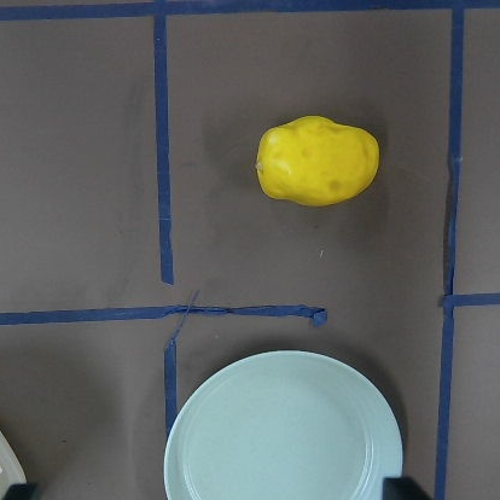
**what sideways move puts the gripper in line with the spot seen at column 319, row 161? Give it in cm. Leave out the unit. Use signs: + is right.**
+9.7

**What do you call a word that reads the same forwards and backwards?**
It is called a palindrome, such as "level".

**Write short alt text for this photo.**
Lumpy toy-like object and a plate on a taped surface

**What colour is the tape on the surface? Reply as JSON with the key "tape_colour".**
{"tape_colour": "blue"}

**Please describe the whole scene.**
The view looks down on a grey-brown surface marked into sections with strips of blue tape. A lumpy yellow object, perhaps a toy fruit or vegetable, lies in the upper part, and a pale mint plate sits below it, cut off by the bottom edge. Part of another pale, rounded item shows at the lower left, and dark shapes that may be gripper tips poke in at the bottom corners.

